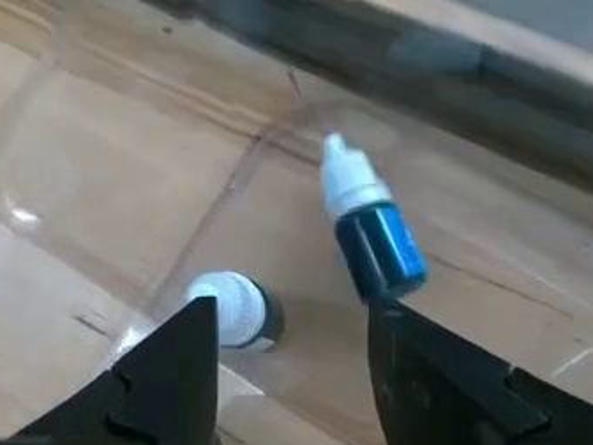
The straight-line distance between the spot at pixel [412, 96] and the blue bottle @ [373, 232] is 5.7 centimeters.
Of the spot at pixel [523, 50] and the blue bottle @ [373, 232], the camera is closer to the blue bottle @ [373, 232].
The range from the camera to the spot at pixel [415, 29] is 17.8 centimeters.
The z-distance from the camera to the spot at pixel [445, 182] is 17.5 centimeters.
The spot at pixel [115, 113] is at a depth of 19.6 centimeters.
The z-distance from the camera to the spot at pixel [383, 45] is 18.3 centimeters.
From the viewpoint of this photo, the spot at pixel [412, 96] is 18.2 centimeters away.
